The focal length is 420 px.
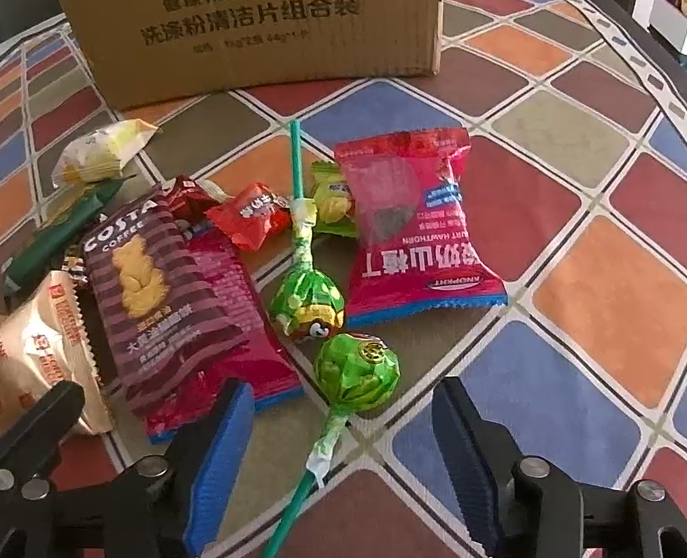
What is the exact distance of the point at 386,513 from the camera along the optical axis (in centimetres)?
11.3

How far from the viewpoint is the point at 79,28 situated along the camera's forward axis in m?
0.19

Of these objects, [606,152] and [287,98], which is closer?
[606,152]

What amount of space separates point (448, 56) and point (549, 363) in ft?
0.72

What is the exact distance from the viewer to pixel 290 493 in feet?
0.39

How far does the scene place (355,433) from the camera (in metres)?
0.13

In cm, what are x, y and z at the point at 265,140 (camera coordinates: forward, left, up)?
(21.5, 4.2, 7.5)

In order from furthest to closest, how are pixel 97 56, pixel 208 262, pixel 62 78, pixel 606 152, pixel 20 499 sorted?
pixel 62 78, pixel 97 56, pixel 606 152, pixel 208 262, pixel 20 499

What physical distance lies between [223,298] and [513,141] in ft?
0.53

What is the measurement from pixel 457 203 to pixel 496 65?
0.17m

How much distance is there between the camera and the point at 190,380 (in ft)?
0.42

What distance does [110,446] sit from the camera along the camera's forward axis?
13.0 cm

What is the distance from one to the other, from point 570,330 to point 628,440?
4.7 centimetres

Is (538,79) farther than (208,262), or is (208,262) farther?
(538,79)

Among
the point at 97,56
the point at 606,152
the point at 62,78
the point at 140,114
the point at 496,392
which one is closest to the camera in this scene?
the point at 496,392

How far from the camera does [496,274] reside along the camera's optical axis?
6.13 inches

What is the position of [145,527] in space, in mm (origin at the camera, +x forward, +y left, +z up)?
(57, 34, -43)

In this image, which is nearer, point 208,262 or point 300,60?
point 208,262

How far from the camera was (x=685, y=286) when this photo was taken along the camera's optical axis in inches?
5.59

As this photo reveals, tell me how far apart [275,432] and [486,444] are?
74mm

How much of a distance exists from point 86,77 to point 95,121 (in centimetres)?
11.4

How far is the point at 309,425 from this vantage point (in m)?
0.13

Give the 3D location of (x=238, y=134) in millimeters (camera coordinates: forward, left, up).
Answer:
(221, 59, 81)
